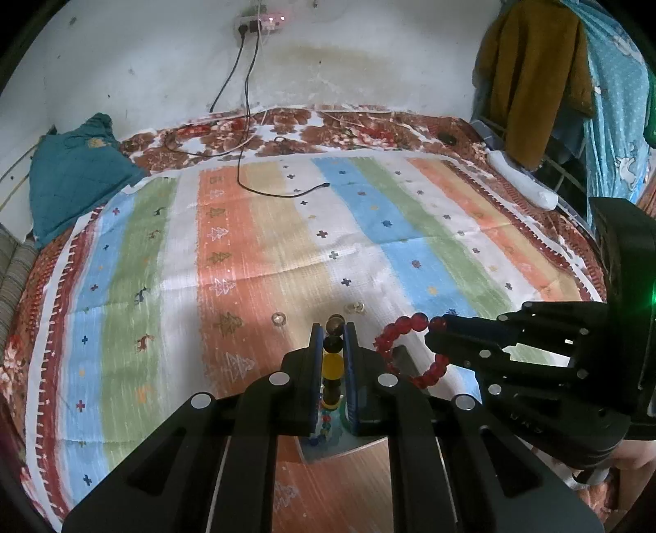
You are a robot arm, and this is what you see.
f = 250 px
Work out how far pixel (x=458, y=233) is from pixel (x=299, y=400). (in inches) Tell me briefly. Pixel (x=299, y=400) lies at a distance from pixel (x=458, y=233) of about 22.4 in.
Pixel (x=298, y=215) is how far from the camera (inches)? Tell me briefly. The distance from the camera to pixel (x=298, y=215) is 19.5 in.
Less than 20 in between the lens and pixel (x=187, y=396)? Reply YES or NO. YES
